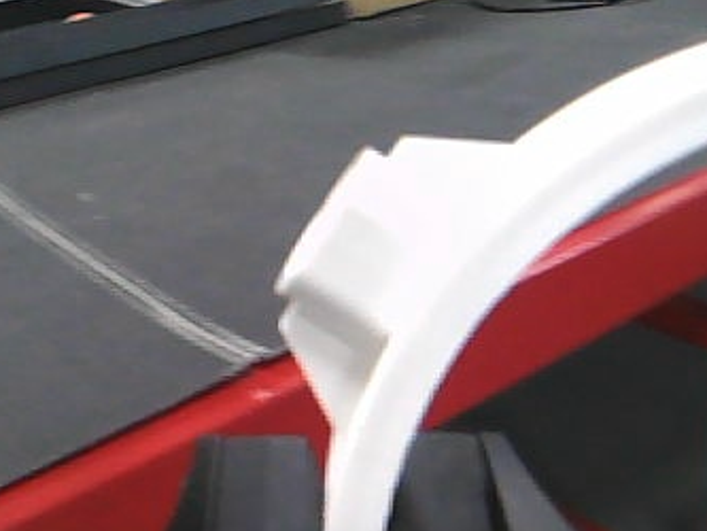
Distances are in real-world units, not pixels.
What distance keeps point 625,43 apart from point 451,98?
12.95 inches

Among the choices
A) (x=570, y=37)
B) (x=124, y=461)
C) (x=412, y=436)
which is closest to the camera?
(x=412, y=436)

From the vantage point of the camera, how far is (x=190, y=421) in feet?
2.293

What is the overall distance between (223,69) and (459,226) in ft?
4.893

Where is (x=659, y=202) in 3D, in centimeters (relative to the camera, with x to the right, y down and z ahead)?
(27.9, -5.8, 95.8)

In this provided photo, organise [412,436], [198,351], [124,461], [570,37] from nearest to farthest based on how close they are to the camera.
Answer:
[412,436] < [124,461] < [198,351] < [570,37]

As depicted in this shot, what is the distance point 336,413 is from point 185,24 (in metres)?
1.572

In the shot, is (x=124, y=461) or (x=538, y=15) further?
(x=538, y=15)

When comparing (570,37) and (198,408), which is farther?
(570,37)

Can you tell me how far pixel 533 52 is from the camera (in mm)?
1467

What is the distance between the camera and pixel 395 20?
1.750 m

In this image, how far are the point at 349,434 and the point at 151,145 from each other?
1170mm

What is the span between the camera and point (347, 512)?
3.79 inches

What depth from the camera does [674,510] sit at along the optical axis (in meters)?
1.744

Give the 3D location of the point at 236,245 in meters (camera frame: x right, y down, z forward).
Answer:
(-0.106, -0.019, 0.953)

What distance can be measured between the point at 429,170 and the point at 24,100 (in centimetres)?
146.9

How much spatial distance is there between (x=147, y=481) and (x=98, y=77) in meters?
1.005

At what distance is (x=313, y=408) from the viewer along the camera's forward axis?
0.736 meters

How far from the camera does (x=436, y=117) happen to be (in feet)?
4.042

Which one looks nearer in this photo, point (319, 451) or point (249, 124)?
point (319, 451)

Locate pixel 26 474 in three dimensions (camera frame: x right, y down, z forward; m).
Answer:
(-0.202, 0.129, 0.655)

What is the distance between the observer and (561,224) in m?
0.096

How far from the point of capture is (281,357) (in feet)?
2.518
